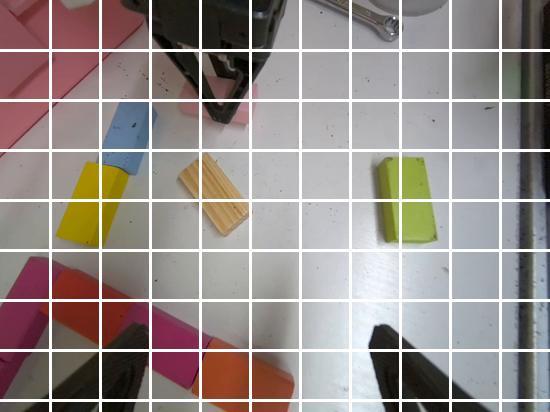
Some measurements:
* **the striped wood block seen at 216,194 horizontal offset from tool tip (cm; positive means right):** -3.4
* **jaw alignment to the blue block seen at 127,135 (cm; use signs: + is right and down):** [-11.1, -4.9]
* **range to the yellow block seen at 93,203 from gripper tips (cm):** 16.3
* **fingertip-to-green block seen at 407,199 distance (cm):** 13.9
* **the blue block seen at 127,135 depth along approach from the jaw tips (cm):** 13.4
